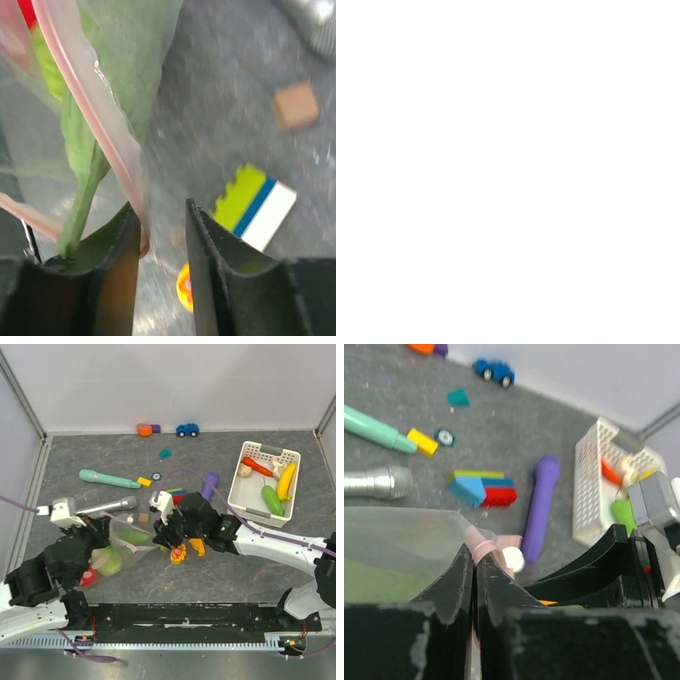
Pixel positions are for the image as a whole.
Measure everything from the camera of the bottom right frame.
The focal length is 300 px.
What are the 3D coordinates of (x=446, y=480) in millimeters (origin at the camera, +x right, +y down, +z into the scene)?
(-109, -52, 496)

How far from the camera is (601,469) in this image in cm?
72.4

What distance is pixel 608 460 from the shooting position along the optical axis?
2.525 feet

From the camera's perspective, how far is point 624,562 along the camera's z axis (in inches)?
9.66

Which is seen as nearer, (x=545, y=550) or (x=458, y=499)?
(x=458, y=499)

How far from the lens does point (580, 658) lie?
0.03 m

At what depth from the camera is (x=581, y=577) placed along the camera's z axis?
0.27 m

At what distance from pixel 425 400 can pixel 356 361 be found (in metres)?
0.14

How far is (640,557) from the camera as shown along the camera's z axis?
0.754 feet

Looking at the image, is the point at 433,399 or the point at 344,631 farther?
the point at 433,399

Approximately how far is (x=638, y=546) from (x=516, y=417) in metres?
0.51

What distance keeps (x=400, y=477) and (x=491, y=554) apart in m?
0.32

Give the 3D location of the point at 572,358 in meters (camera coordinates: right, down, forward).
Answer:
(0.141, -0.364, 0.732)

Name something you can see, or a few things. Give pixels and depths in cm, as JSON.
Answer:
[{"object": "zipper", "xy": [485, 547], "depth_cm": 13.4}]

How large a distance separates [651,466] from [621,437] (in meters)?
0.11

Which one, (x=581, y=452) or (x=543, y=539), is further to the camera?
(x=581, y=452)

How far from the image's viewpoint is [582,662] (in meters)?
0.03

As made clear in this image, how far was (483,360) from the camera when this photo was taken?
68.5 cm
